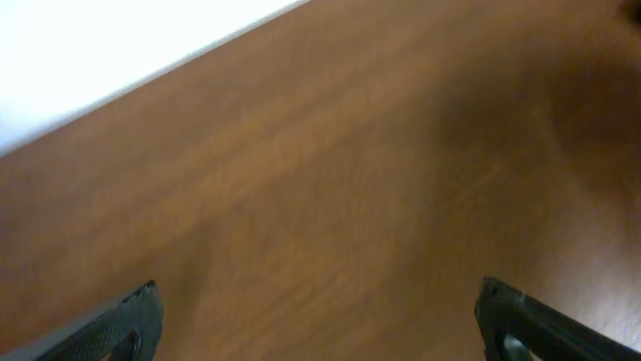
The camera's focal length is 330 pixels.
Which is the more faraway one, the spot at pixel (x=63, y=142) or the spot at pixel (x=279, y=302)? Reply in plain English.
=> Of the pair the spot at pixel (x=63, y=142) and the spot at pixel (x=279, y=302), the one farther out is the spot at pixel (x=63, y=142).
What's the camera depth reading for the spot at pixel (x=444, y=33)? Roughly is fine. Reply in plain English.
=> Measured from the camera, the spot at pixel (x=444, y=33) is 29 cm away.
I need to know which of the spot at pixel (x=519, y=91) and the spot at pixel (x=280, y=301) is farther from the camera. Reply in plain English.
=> Of the spot at pixel (x=519, y=91) and the spot at pixel (x=280, y=301), the more distant from the viewpoint is the spot at pixel (x=519, y=91).
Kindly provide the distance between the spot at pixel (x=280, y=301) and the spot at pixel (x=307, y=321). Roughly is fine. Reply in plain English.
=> The segment joining the spot at pixel (x=280, y=301) and the spot at pixel (x=307, y=321) has a length of 2 cm.
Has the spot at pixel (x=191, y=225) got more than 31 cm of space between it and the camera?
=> no
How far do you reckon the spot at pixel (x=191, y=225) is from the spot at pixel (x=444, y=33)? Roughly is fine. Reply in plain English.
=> From the spot at pixel (x=191, y=225) to the spot at pixel (x=444, y=33) it is 27 cm.
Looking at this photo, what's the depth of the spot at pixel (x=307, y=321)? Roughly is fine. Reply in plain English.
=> The spot at pixel (x=307, y=321) has a depth from the camera of 21 cm.
